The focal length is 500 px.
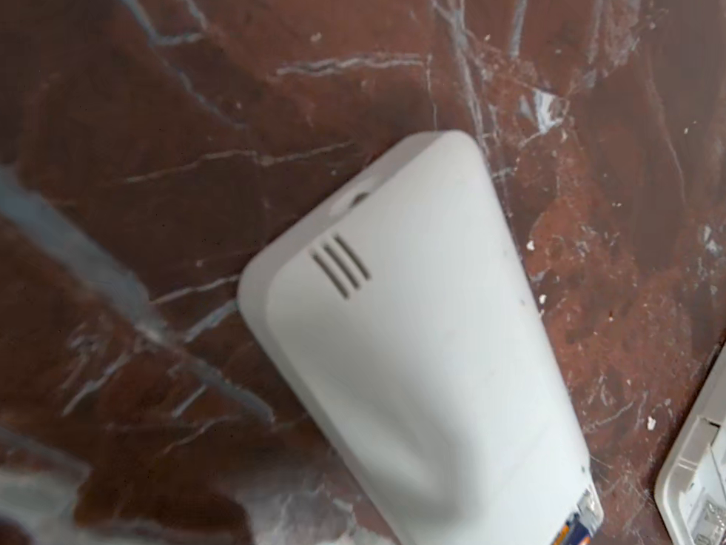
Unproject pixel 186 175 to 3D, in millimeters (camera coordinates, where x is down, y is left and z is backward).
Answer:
(-15, 29, -84)

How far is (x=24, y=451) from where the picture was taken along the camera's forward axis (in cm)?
7.6

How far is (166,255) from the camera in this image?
3.29 inches

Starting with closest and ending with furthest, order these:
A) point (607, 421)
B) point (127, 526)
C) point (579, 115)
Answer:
point (127, 526) < point (579, 115) < point (607, 421)

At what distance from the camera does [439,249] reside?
0.093 m

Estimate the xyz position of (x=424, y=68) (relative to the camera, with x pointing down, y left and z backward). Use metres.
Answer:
(-0.040, -0.013, -0.108)

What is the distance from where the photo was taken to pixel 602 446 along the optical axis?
0.164 metres

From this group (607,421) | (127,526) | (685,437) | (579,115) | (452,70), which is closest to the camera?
(127,526)

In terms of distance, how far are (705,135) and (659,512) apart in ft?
0.464

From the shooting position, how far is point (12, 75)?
7.1 centimetres

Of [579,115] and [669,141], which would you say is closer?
[579,115]

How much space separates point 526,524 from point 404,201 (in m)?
0.081

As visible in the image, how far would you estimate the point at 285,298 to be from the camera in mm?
79

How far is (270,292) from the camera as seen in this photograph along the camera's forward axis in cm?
7.9

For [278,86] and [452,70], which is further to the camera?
[452,70]

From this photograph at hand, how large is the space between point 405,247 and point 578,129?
80mm

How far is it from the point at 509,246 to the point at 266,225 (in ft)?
0.165

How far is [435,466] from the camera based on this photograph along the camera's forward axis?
0.320ft

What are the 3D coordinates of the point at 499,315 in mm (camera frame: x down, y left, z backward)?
(9, -29, -103)

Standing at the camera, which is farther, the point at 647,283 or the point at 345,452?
the point at 647,283

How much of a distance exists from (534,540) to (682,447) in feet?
0.352

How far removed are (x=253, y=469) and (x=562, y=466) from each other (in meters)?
0.077

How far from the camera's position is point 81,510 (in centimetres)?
8.0
